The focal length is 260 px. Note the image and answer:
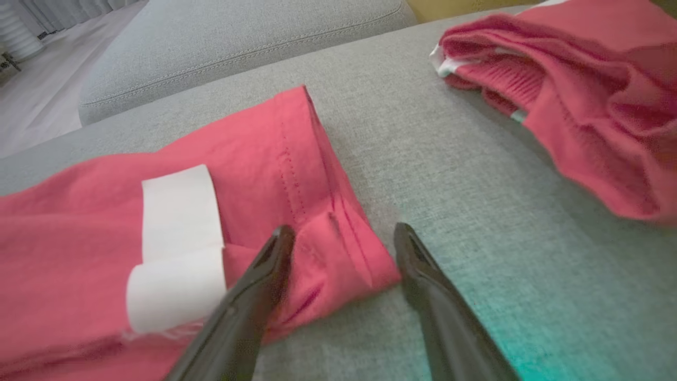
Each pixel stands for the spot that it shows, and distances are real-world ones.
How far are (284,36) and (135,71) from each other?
0.218 m

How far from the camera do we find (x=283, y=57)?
35.6 centimetres

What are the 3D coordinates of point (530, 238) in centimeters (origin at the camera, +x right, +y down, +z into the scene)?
(6.8, 1.0, 9.1)

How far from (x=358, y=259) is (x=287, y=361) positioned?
39 millimetres

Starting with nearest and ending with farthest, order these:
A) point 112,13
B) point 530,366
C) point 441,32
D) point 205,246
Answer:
point 530,366
point 205,246
point 441,32
point 112,13

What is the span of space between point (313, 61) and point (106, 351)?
224 mm

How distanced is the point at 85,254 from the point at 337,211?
0.329 feet

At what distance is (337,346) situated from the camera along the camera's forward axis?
0.263 ft

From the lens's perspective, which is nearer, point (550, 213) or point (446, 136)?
point (550, 213)

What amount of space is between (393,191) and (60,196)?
15.4 centimetres

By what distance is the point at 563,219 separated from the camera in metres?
0.094

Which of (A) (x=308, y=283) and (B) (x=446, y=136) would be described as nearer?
(A) (x=308, y=283)

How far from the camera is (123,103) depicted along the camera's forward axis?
35.5cm

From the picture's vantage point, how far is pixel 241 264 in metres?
0.090

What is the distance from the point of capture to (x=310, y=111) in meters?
0.114

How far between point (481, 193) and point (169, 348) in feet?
0.416

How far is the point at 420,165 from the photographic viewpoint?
0.118 meters

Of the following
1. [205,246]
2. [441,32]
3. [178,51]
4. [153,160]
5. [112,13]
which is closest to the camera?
[205,246]

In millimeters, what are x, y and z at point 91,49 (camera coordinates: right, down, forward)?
(-1755, -1152, 1742)

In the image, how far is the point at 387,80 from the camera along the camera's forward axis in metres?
0.167

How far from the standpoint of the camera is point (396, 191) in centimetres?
11.1

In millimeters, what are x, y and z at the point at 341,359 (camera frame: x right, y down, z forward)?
(1, 45, 78)

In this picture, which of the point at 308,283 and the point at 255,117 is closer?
the point at 308,283
